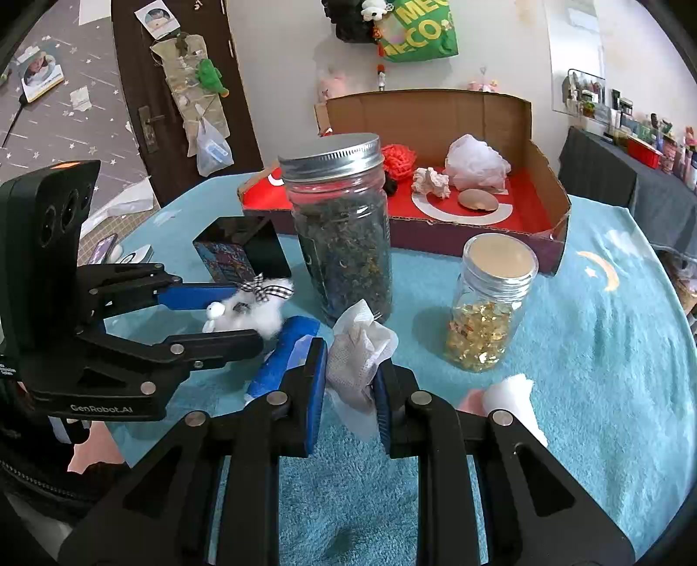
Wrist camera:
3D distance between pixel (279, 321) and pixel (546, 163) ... 30.3 cm
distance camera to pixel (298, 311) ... 21.8 cm
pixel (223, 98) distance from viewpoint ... 124.8 cm
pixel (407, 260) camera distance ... 24.6 cm
